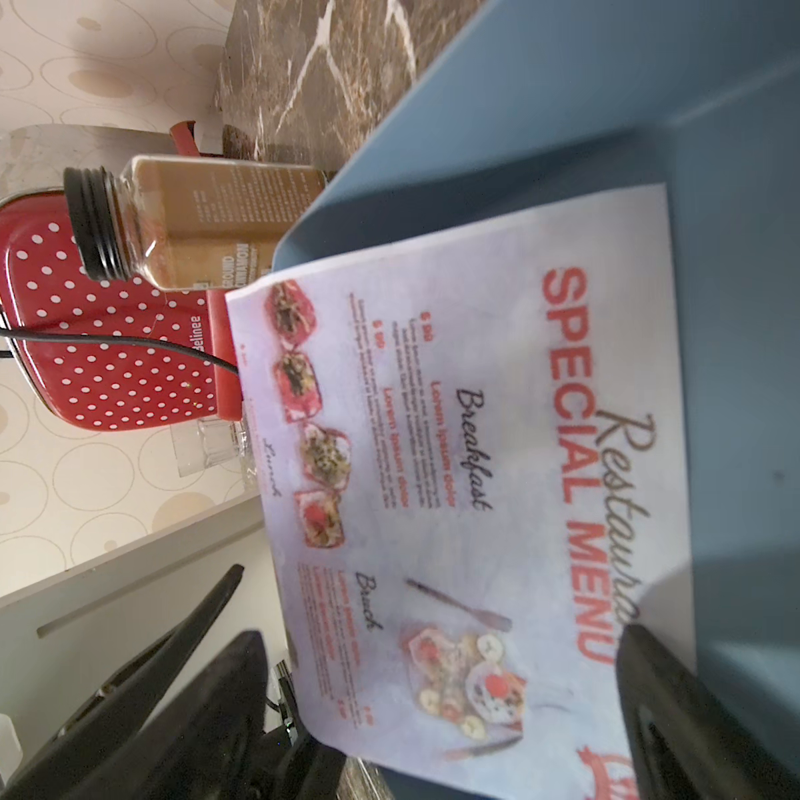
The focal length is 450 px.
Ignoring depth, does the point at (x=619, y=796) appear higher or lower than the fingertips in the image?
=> The point at (x=619, y=796) is lower in the image.
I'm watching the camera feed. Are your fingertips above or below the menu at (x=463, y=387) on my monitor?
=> The fingertips appear below the menu at (x=463, y=387) in the photo.
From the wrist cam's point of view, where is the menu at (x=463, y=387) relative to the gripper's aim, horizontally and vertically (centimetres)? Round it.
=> To aim the arm at the menu, jog it 0 centimeters right and 4 centimeters up.
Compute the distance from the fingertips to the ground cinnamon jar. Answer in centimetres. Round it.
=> The separation between the fingertips and the ground cinnamon jar measures 18 centimeters.
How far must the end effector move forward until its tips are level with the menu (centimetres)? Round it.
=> In the gripper's forward direction, the gap from the tips to the menu measures 3 centimeters.
